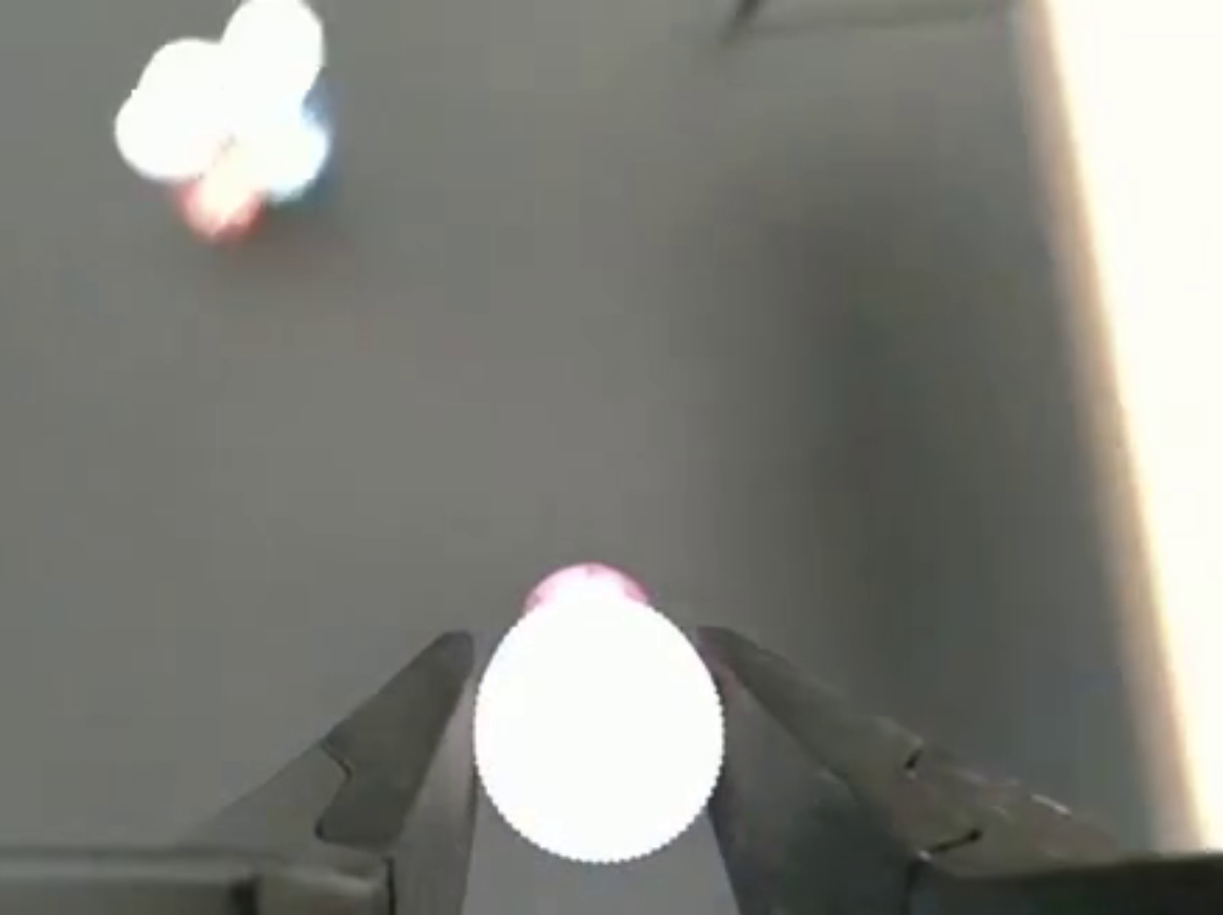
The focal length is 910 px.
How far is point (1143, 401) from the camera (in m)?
0.169
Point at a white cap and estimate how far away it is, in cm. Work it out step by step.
Pixel: (597, 726)
Edges: (507, 820), (687, 640)
Apparent size = √((687 - 507)² + (820 - 640)²) = 255 px
Physical size ≈ 2.7 cm
Depth = focal length × physical size / apparent size = 910 × 2.7 / 255 = 9.6 cm
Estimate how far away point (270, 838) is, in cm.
5.9
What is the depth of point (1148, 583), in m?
0.169
